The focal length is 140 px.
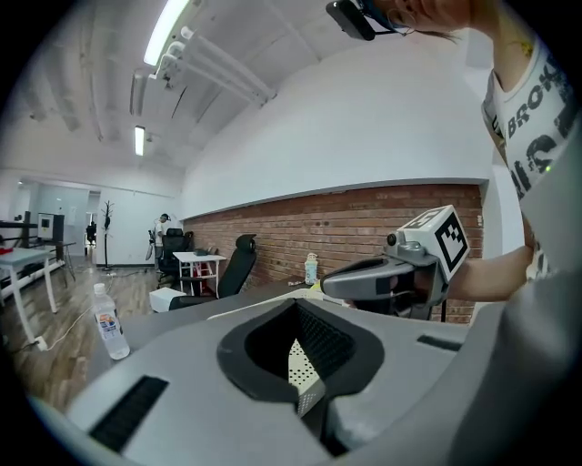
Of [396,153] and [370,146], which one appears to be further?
[370,146]

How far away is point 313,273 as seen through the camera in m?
0.941

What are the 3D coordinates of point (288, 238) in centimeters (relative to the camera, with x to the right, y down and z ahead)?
(-3.1, 5.3, 123.1)

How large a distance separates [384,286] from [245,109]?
2.713 metres

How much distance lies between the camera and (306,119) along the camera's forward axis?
1025 millimetres

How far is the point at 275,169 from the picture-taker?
47.12 inches

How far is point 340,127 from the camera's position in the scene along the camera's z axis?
85.1 cm

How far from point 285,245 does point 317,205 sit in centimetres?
45.7

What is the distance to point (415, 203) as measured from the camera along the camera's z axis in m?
0.683

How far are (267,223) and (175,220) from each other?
4.036 meters

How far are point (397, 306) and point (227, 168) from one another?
2177 millimetres

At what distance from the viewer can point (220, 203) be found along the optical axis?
1.793 meters

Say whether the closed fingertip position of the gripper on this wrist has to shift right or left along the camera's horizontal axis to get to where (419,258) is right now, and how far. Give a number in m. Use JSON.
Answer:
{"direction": "right", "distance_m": 0.131}

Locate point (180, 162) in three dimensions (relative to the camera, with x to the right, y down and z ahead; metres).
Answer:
(-3.374, -2.110, 3.219)

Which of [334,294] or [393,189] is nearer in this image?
[334,294]

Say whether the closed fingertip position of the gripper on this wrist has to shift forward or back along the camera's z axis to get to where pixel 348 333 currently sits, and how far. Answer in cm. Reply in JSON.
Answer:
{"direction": "back", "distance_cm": 5.1}

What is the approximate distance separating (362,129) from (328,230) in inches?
30.45

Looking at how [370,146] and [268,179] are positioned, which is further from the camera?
[268,179]

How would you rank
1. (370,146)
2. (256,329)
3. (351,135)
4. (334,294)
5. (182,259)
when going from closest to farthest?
(256,329) < (334,294) < (370,146) < (351,135) < (182,259)

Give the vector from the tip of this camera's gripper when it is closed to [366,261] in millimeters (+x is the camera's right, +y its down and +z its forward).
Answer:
(102, -10, 76)

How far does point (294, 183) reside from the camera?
42.02 inches

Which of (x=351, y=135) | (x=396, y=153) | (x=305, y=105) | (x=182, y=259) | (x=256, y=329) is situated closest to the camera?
(x=256, y=329)

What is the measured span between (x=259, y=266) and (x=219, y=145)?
2272 millimetres

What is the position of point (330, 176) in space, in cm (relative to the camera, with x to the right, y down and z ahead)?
(26.4, -38.7, 89.2)

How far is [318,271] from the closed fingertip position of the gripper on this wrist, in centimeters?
98.9

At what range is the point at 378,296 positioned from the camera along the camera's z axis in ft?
0.417

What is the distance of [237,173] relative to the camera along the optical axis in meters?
1.585
